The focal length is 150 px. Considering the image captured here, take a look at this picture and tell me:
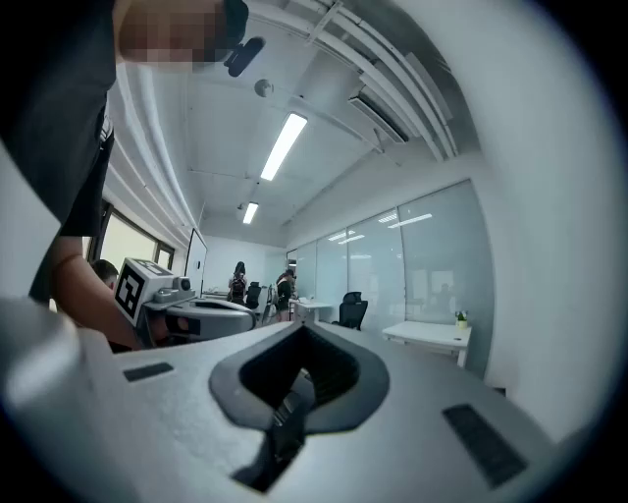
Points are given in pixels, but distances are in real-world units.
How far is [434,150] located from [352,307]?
2300 millimetres

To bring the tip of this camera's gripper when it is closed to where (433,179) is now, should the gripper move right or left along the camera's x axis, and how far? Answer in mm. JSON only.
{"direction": "right", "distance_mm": 1640}

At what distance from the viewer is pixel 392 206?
6.880 feet

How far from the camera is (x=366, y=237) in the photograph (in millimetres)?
2490

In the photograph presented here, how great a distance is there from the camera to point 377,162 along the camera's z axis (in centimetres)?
238.4

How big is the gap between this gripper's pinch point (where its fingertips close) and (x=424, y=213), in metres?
2.236

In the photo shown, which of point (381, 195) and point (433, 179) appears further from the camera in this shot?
point (381, 195)

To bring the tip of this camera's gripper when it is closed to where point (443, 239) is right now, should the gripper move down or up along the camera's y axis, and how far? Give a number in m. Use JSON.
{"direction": "up", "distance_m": 0.176}

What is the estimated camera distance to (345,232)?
2.933 metres

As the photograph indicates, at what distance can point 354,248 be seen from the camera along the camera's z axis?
2685 mm

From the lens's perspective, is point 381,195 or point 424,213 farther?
point 381,195

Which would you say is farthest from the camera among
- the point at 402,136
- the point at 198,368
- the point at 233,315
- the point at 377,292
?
the point at 377,292

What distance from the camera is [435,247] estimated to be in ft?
5.025

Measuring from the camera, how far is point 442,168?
1446 millimetres

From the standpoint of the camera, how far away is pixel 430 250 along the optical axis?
5.191ft

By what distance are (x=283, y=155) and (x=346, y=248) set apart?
1954 millimetres

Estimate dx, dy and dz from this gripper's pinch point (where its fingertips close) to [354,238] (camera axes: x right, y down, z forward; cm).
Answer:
(79.6, -26.2, 260.9)

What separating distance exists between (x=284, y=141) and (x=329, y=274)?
2.582 metres

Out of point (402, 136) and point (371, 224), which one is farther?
point (371, 224)

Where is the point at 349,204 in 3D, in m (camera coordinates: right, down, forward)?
(0.759, -0.913, 2.911)

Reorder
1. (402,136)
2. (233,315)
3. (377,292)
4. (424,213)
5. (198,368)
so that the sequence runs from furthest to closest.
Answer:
(377,292), (424,213), (402,136), (233,315), (198,368)

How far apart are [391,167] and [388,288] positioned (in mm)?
1979

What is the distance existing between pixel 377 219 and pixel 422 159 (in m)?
1.175

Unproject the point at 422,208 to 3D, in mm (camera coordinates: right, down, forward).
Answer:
(1489, -552, 1704)

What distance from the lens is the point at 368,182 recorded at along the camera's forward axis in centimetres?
254.7

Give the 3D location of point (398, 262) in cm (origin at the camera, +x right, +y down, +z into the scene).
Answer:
(122.9, 19.2, 193.2)

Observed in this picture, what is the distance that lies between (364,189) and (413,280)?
1835 mm
